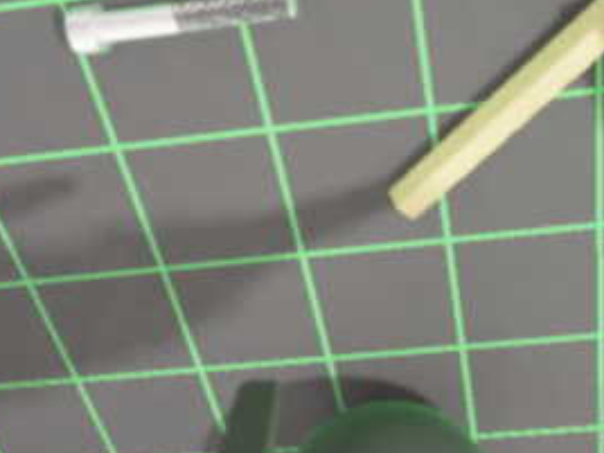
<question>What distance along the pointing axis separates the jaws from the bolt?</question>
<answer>About 7.1 cm.</answer>
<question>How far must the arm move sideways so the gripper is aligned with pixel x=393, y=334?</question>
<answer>Something like 1.7 cm to the left.</answer>
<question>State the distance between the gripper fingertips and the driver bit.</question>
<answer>7.0 cm in a straight line.</answer>
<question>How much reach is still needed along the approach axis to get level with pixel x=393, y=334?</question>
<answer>Estimated 7.8 cm.</answer>
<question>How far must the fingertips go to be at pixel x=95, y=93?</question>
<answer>Distance is 11.2 cm.</answer>
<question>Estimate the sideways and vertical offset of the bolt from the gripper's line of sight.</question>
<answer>Move 5.9 cm to the left and 1.9 cm up.</answer>
